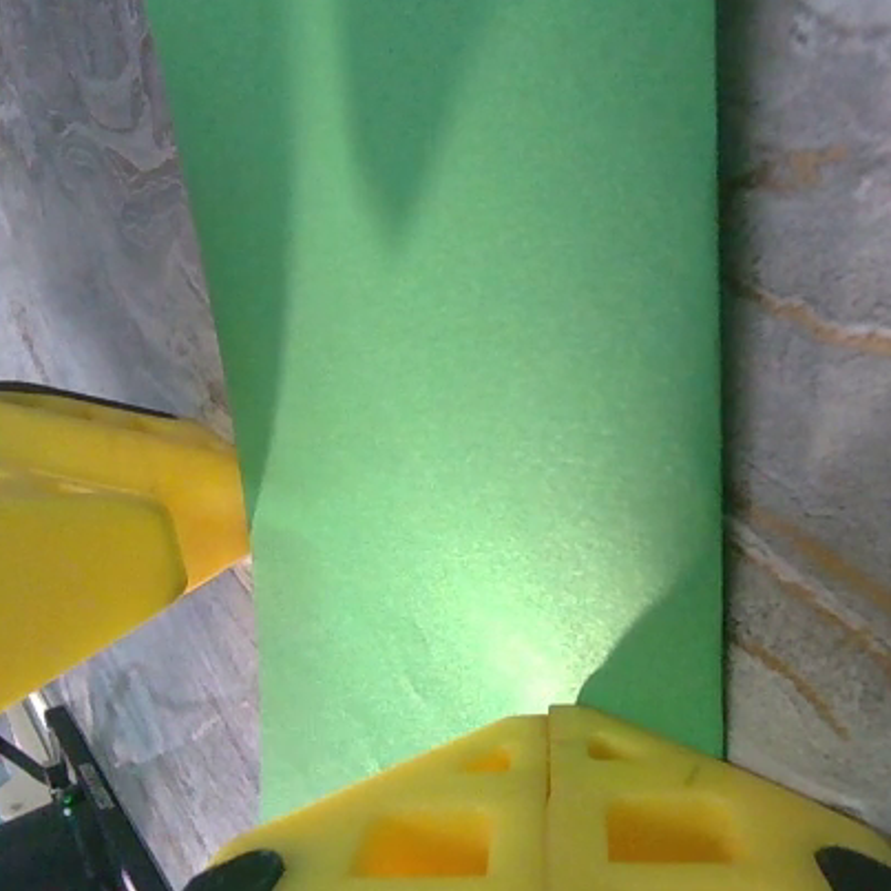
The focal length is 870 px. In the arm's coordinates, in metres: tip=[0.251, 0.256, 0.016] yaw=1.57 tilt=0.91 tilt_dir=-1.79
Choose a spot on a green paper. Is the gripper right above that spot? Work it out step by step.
Green paper: at (441, 105)
Spot straight below the gripper: (566, 745)
Offset right in the picture ≈ -0.013 m
Offset up in the picture ≈ 0.067 m
Picture right, in the arm's axes = (cos(yaw), sin(yaw)) = (cos(1.57), sin(1.57)) = (0.001, 1.000)
Picture up, in the arm's axes = (-sin(yaw), cos(yaw)) = (-1.000, 0.001)
Move = offset right × picture right + offset up × picture up = -0.013 × (0.001, 1.000) + 0.067 × (-1.000, 0.001) = (-0.067, -0.013) m
Goal = tip + move = (0.251, 0.256) + (-0.067, -0.013) = (0.184, 0.243) m
Distance to move = √((-0.067)² + (-0.013)²) = 0.068 m
Lined up (within 0.02 m)? 0.068 ≥ 0.02, so no
